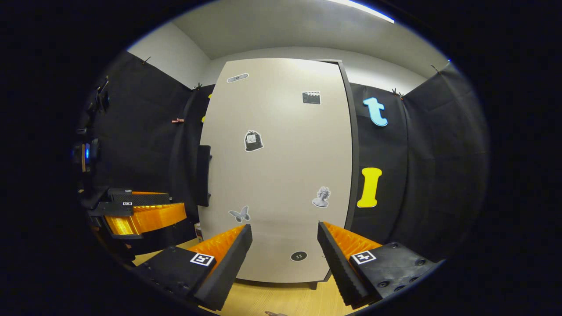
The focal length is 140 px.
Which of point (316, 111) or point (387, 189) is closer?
point (316, 111)

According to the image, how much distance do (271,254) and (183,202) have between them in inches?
37.46

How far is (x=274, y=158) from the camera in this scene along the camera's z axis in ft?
0.967

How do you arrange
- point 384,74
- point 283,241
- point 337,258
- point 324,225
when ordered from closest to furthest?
point 337,258
point 324,225
point 283,241
point 384,74

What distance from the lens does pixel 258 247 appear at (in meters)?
0.278

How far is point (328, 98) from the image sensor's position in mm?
296

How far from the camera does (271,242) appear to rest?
0.910 ft

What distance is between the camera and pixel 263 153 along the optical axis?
0.298 meters

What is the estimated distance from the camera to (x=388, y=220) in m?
0.722

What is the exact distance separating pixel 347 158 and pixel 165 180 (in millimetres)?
1173

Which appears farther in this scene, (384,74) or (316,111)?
(384,74)

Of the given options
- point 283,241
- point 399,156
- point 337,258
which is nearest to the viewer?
point 337,258

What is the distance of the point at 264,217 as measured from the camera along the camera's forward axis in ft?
0.935

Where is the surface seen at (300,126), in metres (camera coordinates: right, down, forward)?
(0.040, -0.087, 0.296)

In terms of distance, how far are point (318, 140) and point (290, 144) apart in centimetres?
6.3

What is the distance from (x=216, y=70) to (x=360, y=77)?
149.1cm

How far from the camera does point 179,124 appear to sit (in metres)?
0.907

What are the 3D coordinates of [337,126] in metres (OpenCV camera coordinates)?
(0.123, -0.088, 0.287)

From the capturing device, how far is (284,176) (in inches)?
11.41

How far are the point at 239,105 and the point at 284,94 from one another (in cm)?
11.3

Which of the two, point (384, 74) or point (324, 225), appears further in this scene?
point (384, 74)

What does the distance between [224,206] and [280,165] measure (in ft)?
0.564

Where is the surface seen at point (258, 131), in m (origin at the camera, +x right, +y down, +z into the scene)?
(-0.052, -0.076, 0.303)
